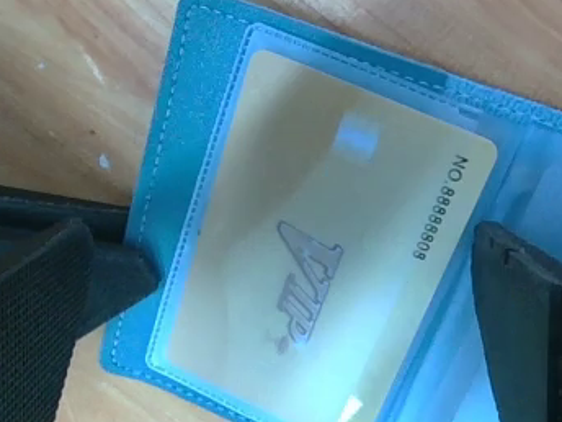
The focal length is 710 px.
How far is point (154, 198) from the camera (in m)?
0.166
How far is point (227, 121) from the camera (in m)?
0.157
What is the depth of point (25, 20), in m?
0.173
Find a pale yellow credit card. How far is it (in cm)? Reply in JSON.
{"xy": [352, 175], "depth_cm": 15.2}
